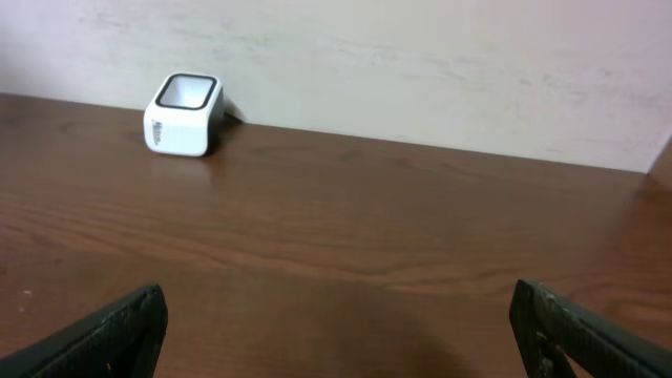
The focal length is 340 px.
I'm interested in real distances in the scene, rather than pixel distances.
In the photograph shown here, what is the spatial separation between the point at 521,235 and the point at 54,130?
0.67m

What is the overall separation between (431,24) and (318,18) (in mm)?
167

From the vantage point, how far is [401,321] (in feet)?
0.94

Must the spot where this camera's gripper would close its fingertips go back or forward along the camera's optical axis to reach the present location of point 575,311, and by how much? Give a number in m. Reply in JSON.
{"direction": "back", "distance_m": 0.022}

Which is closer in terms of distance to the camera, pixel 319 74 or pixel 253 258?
pixel 253 258

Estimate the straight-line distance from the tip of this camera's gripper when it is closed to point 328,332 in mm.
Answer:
192

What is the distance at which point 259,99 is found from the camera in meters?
0.58

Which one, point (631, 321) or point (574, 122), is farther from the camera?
point (574, 122)

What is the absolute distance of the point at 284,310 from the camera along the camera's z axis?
0.930 feet

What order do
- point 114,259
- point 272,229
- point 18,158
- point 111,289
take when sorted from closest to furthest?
point 111,289 → point 114,259 → point 272,229 → point 18,158

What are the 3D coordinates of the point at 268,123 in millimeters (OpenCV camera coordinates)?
(-114, -113, 602)

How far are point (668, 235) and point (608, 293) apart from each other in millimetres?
201

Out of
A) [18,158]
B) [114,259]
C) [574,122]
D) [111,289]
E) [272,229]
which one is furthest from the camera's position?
[574,122]

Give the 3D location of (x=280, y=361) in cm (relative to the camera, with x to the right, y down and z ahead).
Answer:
(-3.8, 12.6, 24.5)

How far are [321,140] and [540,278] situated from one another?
37.1cm

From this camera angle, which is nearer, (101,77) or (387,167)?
(387,167)

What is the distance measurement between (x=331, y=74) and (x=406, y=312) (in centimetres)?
39.3

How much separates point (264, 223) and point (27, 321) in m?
0.20

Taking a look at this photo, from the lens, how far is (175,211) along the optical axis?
0.38 m

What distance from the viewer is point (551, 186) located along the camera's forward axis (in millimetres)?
533

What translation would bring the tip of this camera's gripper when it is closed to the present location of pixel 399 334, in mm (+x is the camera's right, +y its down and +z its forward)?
(54, 84, 181)

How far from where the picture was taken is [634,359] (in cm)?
5.7

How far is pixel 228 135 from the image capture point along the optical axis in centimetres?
55.5

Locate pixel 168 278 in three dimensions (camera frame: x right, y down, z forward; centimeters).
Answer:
(-14.4, 8.0, 29.7)

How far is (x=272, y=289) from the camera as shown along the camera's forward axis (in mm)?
300

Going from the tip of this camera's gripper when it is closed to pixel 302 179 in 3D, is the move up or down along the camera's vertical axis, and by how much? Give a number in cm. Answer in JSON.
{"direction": "up", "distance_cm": 4.7}

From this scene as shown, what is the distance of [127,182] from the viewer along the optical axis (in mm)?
414
